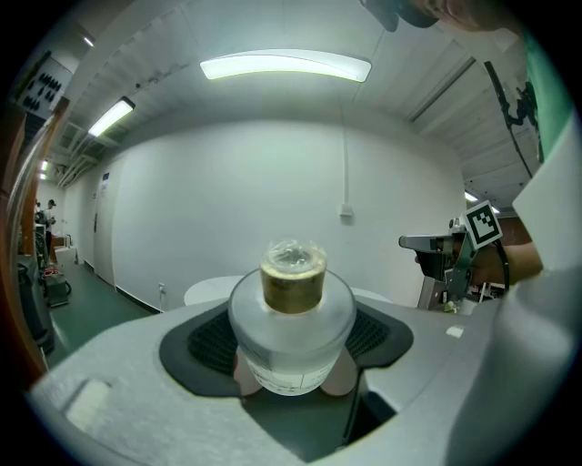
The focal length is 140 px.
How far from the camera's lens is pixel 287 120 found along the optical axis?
1123 mm

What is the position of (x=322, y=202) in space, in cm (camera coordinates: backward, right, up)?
(-110.3, 25.3, 23.9)

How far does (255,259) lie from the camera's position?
109.9 centimetres

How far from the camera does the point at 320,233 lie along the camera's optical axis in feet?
3.604

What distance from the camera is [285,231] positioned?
110.3cm

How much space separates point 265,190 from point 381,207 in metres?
1.030

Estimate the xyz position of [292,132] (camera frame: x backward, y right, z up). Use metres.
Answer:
(-1.120, 0.006, 0.925)

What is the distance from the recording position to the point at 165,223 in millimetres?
1114

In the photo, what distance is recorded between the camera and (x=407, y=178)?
3.614ft

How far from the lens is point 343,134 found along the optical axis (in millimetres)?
1115

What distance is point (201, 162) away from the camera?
112.2 centimetres

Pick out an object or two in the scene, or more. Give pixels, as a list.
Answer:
- small bottle (292, 321)

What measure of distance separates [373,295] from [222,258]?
3.991 ft

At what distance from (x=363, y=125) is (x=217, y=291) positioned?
1.915 metres

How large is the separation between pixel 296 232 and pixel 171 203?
128.7 centimetres
